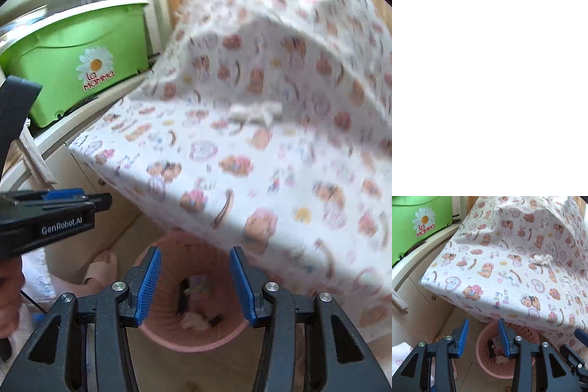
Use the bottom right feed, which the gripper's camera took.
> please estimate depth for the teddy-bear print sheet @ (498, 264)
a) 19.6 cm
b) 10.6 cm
a
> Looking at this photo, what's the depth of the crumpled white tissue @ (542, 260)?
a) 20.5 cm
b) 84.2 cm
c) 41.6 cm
a
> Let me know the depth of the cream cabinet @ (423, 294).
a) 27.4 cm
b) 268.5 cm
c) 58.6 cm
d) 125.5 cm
a
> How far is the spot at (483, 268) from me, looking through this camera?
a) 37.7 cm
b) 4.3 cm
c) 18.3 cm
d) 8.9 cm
c
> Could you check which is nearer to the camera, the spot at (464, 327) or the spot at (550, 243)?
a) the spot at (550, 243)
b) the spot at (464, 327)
b
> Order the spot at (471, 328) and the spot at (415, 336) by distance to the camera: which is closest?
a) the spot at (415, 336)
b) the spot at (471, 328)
a
